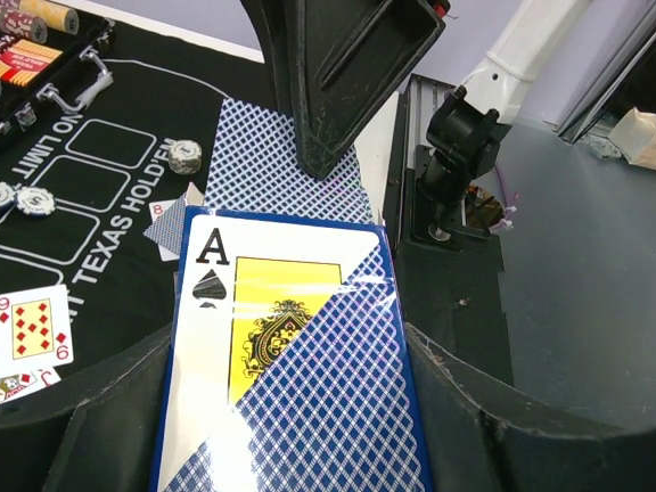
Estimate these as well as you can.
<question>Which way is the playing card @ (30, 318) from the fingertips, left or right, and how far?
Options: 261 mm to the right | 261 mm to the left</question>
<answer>261 mm to the left</answer>
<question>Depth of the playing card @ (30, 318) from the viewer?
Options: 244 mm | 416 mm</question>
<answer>416 mm</answer>
